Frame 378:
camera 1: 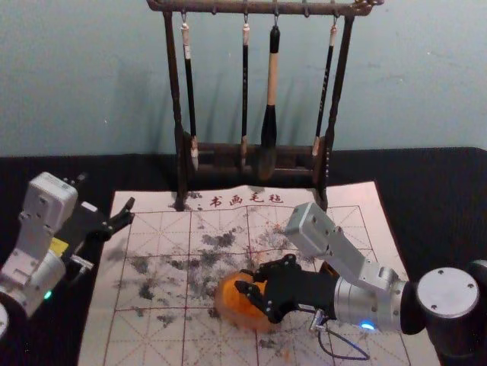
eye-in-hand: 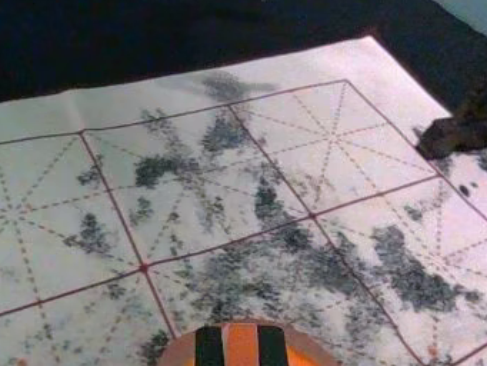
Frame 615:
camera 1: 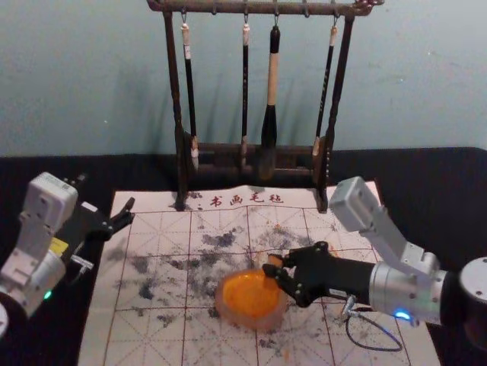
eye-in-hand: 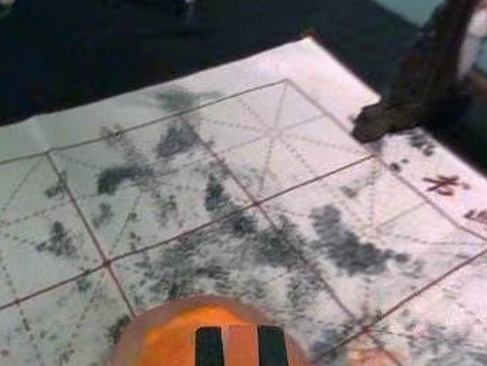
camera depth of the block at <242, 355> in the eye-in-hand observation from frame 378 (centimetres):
14.8
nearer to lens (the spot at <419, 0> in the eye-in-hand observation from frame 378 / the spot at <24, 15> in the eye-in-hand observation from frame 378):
spot at <24, 15> in the eye-in-hand observation from frame 378
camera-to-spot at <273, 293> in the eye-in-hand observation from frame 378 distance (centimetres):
27.2
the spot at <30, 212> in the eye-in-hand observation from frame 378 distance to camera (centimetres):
27.5
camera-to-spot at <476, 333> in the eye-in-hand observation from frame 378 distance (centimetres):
27.3
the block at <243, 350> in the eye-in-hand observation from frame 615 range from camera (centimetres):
14.9
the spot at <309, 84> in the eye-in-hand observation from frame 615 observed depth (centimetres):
44.2
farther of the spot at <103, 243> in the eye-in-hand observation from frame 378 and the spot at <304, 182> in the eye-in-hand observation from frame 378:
spot at <304, 182> in the eye-in-hand observation from frame 378
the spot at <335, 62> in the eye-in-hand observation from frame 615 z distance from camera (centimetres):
46.6
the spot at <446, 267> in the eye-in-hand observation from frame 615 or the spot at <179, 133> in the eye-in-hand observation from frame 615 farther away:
spot at <179, 133> in the eye-in-hand observation from frame 615
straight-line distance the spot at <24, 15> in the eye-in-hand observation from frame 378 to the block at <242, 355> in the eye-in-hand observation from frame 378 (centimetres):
32.8
